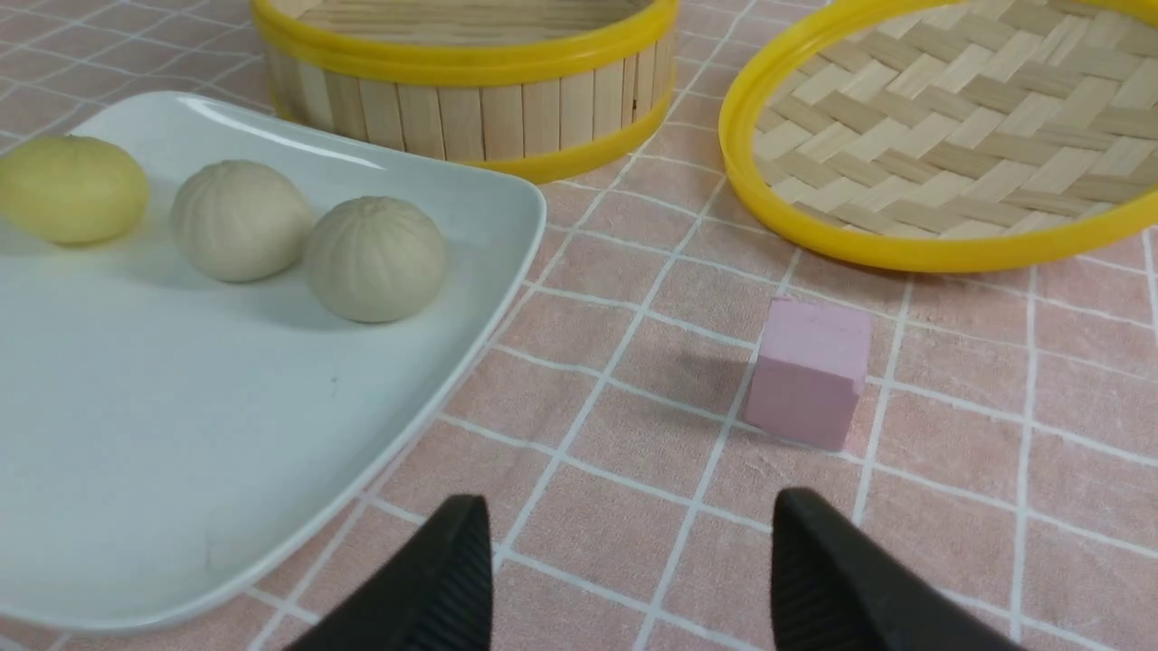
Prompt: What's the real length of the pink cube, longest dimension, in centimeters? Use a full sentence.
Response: The span of the pink cube along its longest direction is 4.9 centimeters.

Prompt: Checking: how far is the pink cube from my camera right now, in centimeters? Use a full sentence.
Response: The estimated depth of the pink cube from the camera is 27.0 centimeters.

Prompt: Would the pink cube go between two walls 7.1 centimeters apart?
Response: Yes

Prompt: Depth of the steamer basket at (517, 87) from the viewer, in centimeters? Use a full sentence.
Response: Measured from the camera, the steamer basket at (517, 87) is 37.0 centimeters away.

